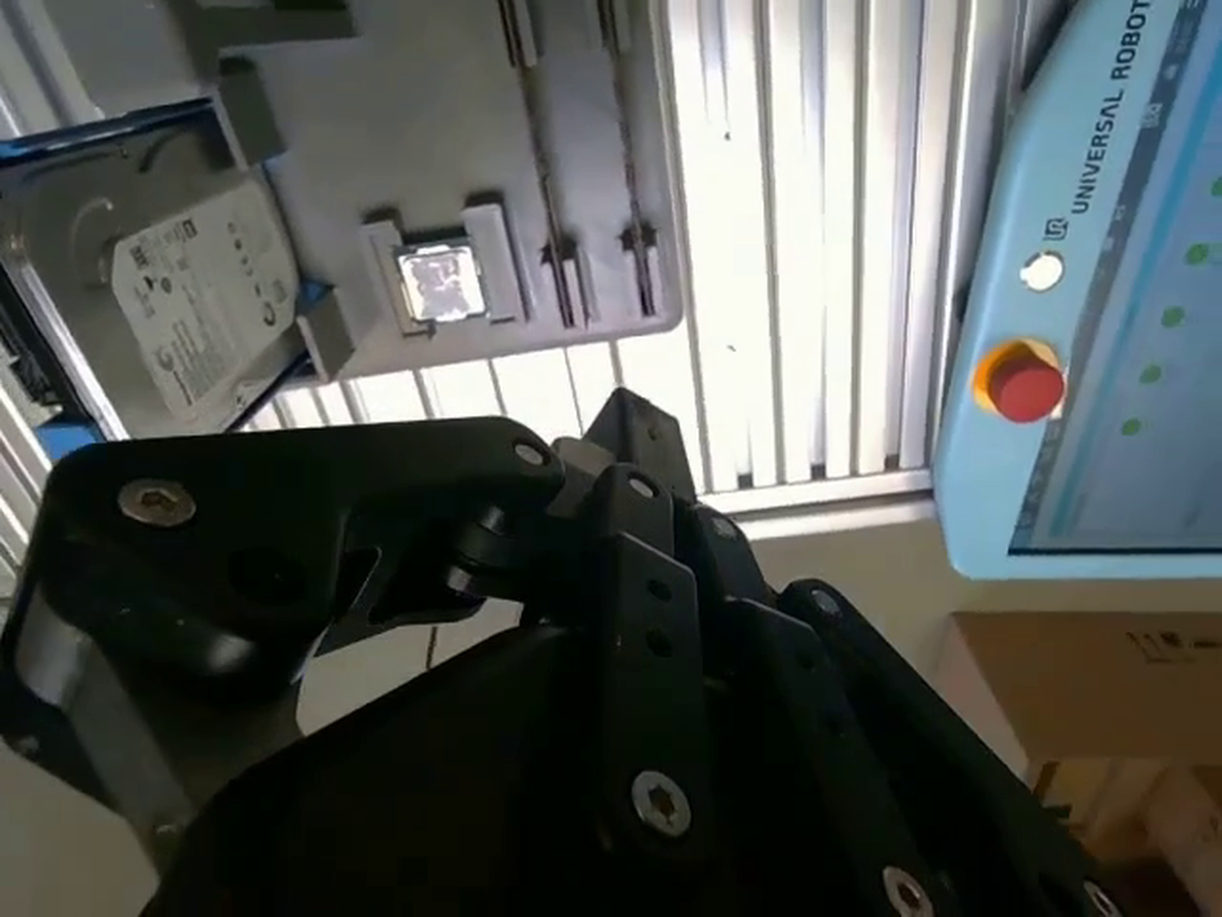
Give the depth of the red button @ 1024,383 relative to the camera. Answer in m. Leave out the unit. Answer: 0.325
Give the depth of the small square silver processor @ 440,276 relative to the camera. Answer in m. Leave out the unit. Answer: 0.337
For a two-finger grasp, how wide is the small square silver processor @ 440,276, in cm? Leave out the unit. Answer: 3.5
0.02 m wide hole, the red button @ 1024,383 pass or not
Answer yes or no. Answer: no
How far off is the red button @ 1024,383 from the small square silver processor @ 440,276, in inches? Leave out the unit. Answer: 10.2
